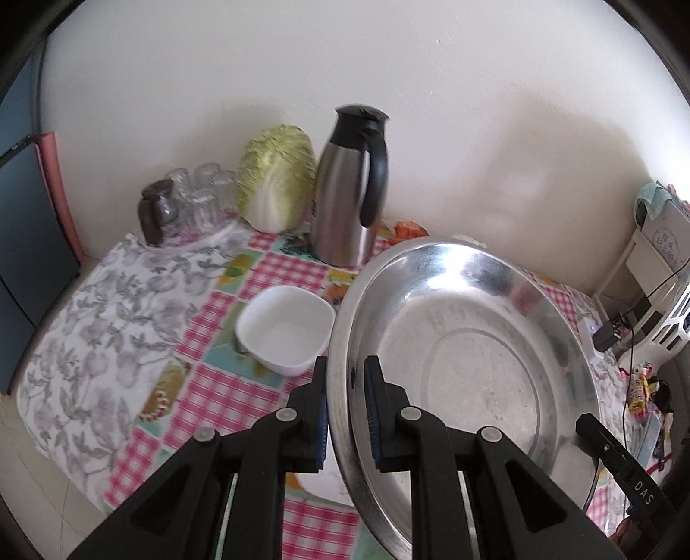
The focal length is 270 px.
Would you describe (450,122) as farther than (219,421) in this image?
Yes

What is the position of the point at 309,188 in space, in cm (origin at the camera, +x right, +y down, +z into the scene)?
(-6.2, -19.7, 45.0)

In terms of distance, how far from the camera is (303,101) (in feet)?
1.440

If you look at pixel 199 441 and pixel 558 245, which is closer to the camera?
pixel 199 441

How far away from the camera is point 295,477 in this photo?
23.7 centimetres

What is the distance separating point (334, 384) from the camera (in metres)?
0.095

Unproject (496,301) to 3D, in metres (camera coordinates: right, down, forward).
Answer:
(0.124, 0.004, 0.190)

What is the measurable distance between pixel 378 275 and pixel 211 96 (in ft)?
2.096

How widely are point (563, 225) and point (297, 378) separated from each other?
716mm

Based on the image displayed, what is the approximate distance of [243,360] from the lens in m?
0.328

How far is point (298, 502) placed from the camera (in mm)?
219

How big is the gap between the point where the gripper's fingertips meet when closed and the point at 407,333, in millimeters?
50

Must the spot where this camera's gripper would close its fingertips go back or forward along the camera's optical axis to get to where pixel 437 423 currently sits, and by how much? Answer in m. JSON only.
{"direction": "back", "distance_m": 0.060}

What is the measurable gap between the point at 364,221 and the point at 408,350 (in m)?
0.250

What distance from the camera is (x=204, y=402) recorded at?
0.912 ft

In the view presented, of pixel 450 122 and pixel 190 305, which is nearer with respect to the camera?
pixel 190 305

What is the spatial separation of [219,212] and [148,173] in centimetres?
42.1

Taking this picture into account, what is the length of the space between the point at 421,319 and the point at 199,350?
30.4 cm

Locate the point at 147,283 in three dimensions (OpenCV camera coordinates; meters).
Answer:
(-0.361, -0.024, 0.387)

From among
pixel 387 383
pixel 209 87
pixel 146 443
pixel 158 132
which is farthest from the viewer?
pixel 158 132

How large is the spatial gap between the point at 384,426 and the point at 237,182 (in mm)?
487

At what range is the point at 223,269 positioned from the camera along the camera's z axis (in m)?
0.434

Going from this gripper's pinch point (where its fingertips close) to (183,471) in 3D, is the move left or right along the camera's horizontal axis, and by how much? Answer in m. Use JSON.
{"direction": "left", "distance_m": 0.043}

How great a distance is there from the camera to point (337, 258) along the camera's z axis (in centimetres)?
46.9

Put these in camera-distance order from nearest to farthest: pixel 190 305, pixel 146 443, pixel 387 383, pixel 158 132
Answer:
pixel 387 383 < pixel 146 443 < pixel 190 305 < pixel 158 132

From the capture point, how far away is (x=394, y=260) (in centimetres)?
15.0

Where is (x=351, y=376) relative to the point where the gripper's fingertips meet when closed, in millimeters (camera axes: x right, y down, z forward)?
(3, 0, -20)
